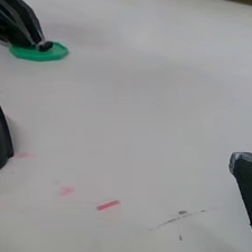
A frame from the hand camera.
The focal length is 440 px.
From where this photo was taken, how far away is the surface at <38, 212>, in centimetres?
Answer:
About 17.4 centimetres from the camera.
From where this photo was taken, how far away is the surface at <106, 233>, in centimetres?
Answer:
About 16.8 centimetres from the camera.
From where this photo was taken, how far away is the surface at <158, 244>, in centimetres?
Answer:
About 16.7 centimetres from the camera.
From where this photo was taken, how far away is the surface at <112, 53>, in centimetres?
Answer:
About 38.3 centimetres from the camera.
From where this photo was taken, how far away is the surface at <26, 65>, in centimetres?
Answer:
About 32.8 centimetres from the camera.
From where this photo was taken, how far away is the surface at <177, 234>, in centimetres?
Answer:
About 17.4 centimetres from the camera.
